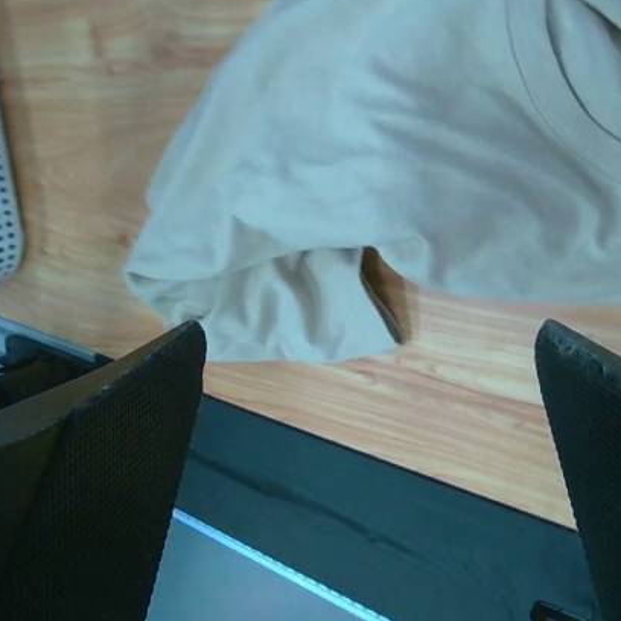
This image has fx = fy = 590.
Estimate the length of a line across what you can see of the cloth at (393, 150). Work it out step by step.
Real size ≈ 22.4 cm
Edge pixels: (254, 24), (560, 301)
Apparent size = √((560 − 254)² + (301 − 24)²) = 413 px
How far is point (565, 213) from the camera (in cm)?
27.6
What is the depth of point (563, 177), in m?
0.27
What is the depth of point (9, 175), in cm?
57.1
